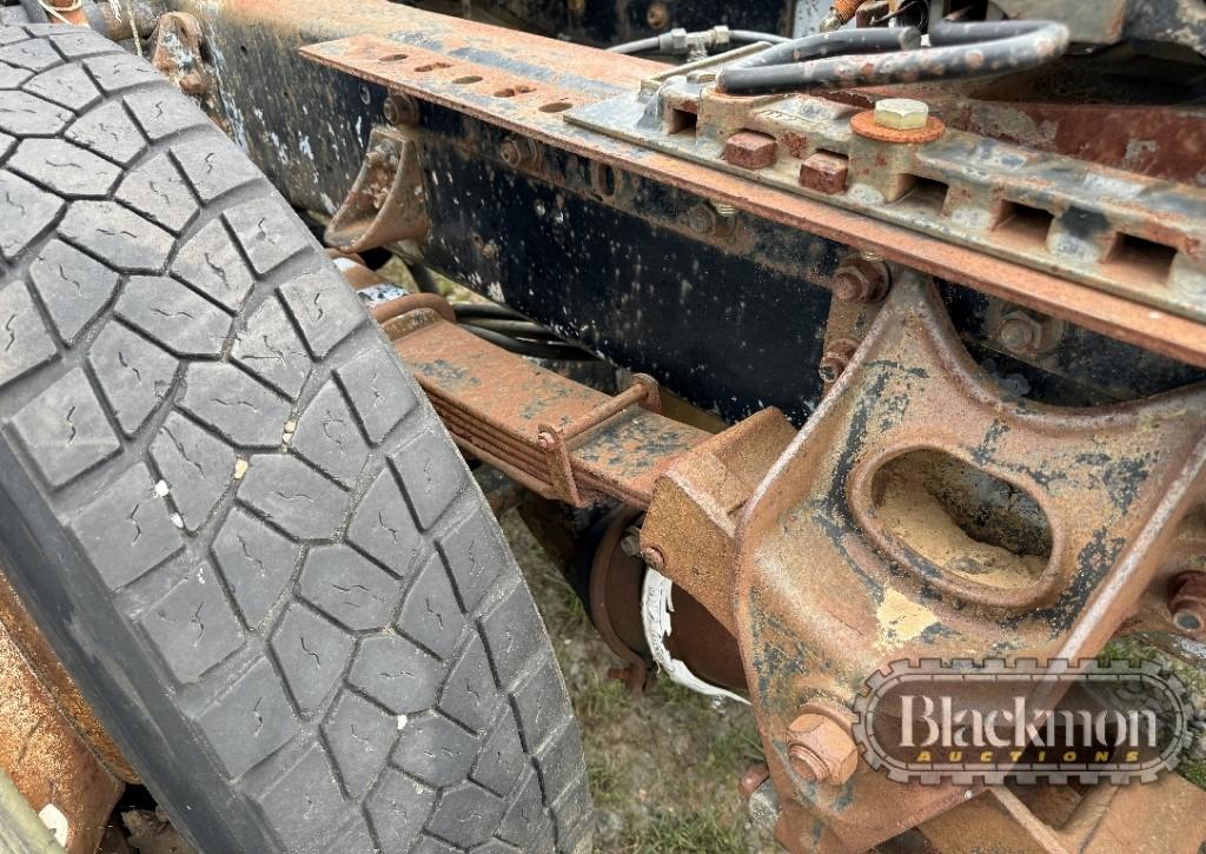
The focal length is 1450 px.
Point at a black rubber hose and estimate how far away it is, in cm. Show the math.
Location: (915, 64)
Edge pixels: (722, 88), (1067, 38)
Apparent size = sqrt((1067 - 722)**2 + (88 - 38)**2) = 349 px
Actual size ~ 32.0 cm
Distance = focal length * actual size / apparent size = 1450 * 32.0 / 349 = 133.0 cm
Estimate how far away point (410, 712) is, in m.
1.450
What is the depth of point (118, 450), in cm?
129.4
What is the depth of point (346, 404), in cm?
140.1
